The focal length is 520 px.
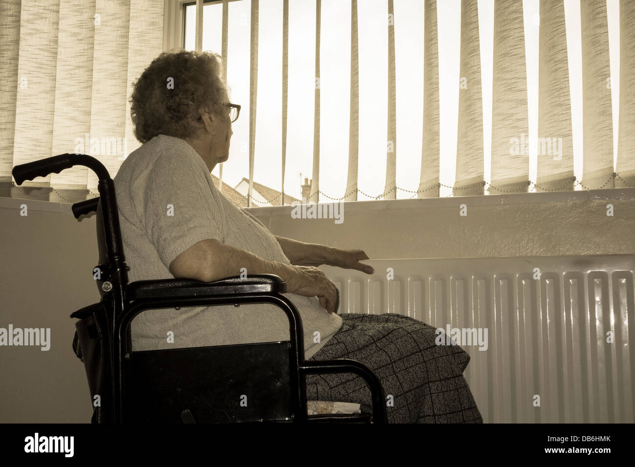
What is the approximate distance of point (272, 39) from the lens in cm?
218

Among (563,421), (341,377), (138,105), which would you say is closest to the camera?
(341,377)

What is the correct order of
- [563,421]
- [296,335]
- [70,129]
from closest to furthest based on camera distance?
[296,335]
[563,421]
[70,129]

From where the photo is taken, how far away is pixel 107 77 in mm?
2166

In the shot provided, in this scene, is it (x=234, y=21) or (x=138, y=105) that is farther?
(x=234, y=21)

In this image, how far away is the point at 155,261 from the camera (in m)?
0.99

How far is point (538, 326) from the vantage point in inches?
64.9

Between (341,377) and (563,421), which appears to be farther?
(563,421)

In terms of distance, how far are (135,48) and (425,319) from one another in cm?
163

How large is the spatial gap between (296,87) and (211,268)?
1.36 metres

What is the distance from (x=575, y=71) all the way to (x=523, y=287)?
31.0 inches

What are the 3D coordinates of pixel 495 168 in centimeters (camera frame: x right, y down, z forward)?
(62, -23, 182)

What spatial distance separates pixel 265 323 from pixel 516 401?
40.4 inches

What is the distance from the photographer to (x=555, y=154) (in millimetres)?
1762

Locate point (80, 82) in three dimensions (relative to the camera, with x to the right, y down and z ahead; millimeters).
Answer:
(-970, -618, 2131)

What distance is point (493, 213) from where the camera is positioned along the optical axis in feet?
5.96

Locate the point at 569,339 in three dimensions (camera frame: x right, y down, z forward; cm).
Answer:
(79, 33, 163)

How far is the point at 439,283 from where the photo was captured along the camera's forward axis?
5.77 ft

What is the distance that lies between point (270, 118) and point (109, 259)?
1.35 meters

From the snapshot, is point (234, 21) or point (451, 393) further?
point (234, 21)

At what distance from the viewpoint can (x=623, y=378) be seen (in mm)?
1572

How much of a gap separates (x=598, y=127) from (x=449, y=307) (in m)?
0.77

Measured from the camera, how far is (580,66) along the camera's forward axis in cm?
181
